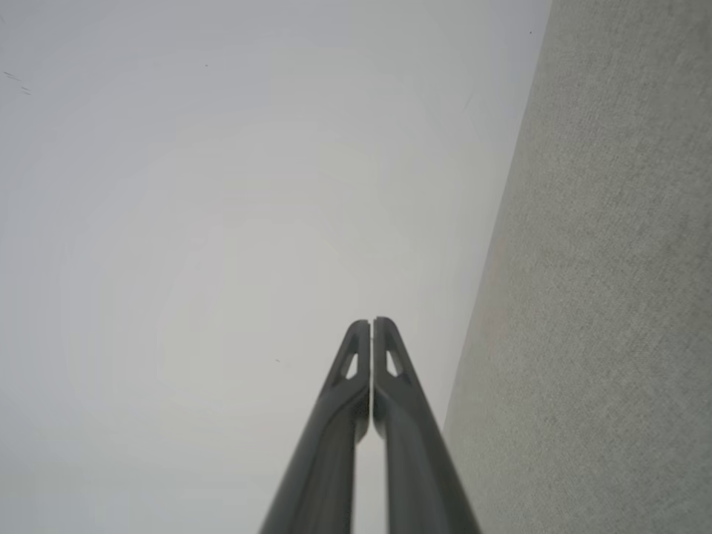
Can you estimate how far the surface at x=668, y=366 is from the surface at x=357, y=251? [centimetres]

Close to 48.9 cm.

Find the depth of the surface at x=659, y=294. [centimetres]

Somewhere near 16.2 cm.

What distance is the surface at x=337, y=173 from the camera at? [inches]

Somewhere near 22.2 in.

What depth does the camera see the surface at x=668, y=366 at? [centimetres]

15.6 cm or so.

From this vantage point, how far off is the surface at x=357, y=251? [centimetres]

Estimated at 62.1 cm.

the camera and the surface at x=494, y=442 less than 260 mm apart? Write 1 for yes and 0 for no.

0

